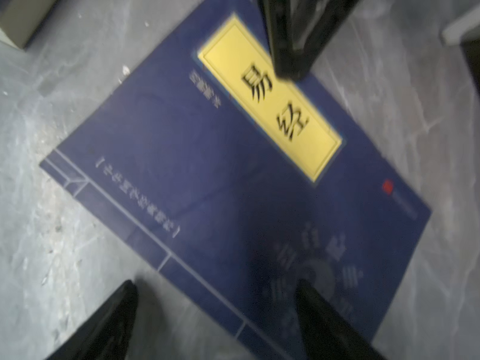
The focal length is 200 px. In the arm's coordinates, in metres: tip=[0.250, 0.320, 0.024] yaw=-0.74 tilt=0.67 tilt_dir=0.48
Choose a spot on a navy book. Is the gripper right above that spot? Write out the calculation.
Navy book: pixel (223, 187)
Where the gripper would land: (206, 284)
Offset right in the image ≈ 0.009 m
Offset up in the image ≈ 0.045 m
Image right, in the arm's axes = (cos(yaw), sin(yaw)) = (cos(-0.74), sin(-0.74)) = (0.738, -0.674)
Image up, in the arm's axes = (-sin(yaw), cos(yaw)) = (0.674, 0.738)
Move = offset right × image right + offset up × image up = 0.009 × (0.738, -0.674) + 0.045 × (0.674, 0.738) = (0.037, 0.027) m
Target = tip + move = (0.250, 0.320) + (0.037, 0.027) = (0.287, 0.347) m
Distance to move = √(0.037² + 0.027²) = 0.046 m
Lined up (within 0.02 m)? 0.046 ≥ 0.02, so no
